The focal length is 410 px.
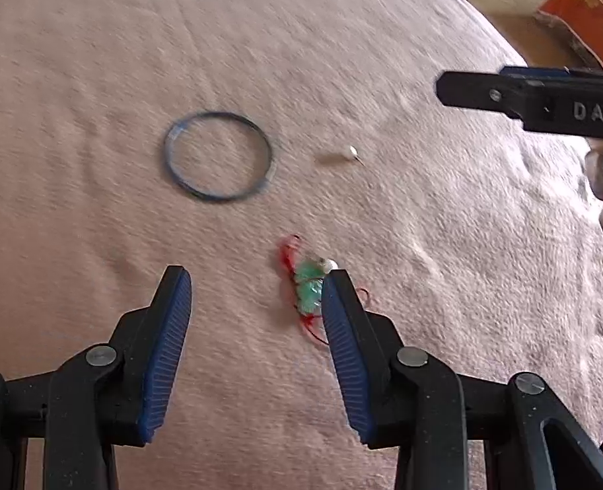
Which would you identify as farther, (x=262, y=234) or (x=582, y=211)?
(x=582, y=211)

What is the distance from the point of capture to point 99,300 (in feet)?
0.63

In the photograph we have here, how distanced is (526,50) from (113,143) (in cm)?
145.6

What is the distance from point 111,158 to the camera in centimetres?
22.7

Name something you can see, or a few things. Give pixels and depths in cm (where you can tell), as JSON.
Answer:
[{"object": "pink blanket", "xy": [383, 22], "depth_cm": 37.3}, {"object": "blue bangle", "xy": [216, 154]}]

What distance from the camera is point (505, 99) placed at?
0.528ft

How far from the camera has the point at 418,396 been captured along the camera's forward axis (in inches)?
2.90

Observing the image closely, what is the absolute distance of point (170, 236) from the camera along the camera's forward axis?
0.22 m

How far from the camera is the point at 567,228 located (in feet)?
1.07

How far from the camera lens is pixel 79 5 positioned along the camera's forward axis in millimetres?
269

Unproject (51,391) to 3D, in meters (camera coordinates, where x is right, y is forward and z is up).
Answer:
(-0.046, 0.064, -0.030)

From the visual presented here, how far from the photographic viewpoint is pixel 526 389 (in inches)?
2.82

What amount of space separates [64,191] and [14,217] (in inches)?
1.39

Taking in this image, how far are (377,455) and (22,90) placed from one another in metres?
0.33

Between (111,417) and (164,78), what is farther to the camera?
(164,78)

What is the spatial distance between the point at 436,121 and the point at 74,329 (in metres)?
0.31

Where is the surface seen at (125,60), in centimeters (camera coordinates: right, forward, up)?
(-12.9, 25.8, 13.4)

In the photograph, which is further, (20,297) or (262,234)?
(262,234)
